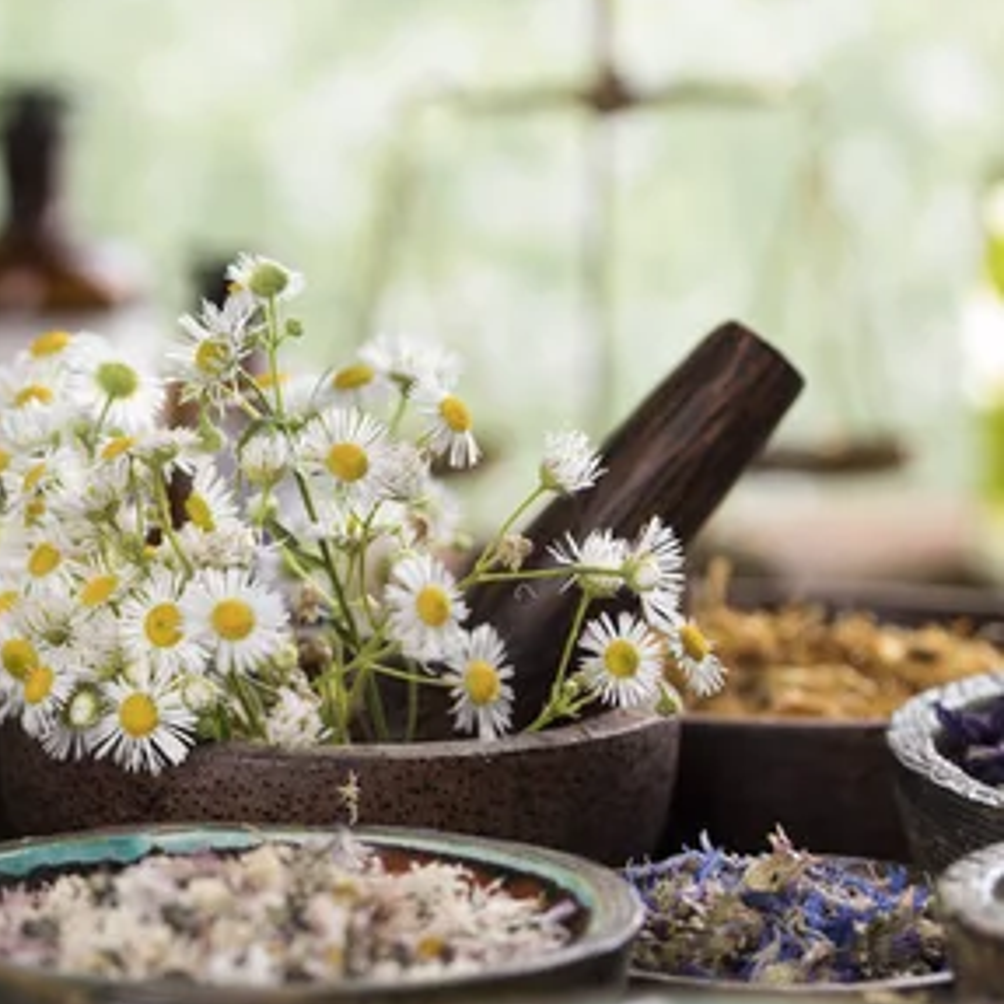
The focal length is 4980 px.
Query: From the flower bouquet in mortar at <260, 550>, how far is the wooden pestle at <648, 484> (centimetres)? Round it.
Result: Roughly 10 cm
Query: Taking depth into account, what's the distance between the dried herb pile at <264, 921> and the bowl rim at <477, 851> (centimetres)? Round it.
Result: Roughly 5 cm
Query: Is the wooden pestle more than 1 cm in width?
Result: Yes
